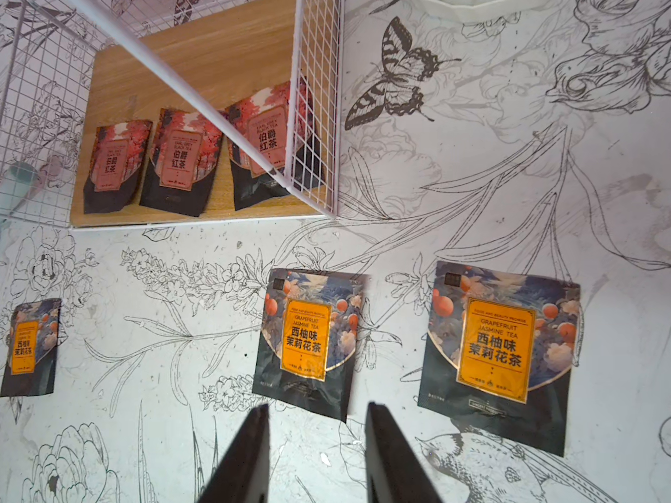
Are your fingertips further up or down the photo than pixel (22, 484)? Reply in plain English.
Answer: The fingertips are further up in the photo.
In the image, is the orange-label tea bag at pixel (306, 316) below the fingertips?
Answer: No.
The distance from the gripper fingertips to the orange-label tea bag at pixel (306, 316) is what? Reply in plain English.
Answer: Looks like 0.157 m.
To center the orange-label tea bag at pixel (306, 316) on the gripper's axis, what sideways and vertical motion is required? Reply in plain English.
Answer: The gripper should go 0.009 m to the left and 0.076 m down.
